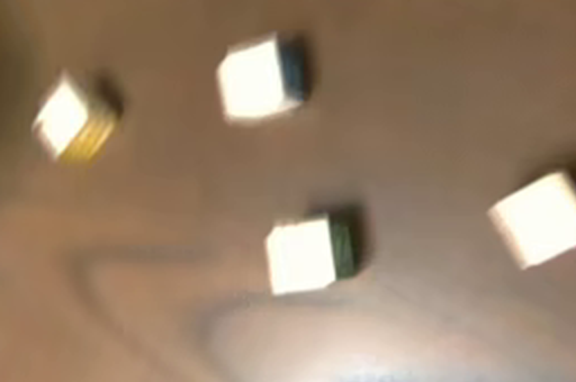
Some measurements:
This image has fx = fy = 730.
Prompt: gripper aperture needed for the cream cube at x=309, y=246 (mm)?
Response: 43 millimeters

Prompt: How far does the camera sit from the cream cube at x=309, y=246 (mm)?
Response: 356 millimeters

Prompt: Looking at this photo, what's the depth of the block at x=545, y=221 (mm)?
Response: 307 millimeters

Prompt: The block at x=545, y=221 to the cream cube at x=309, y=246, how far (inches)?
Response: 4.3 inches

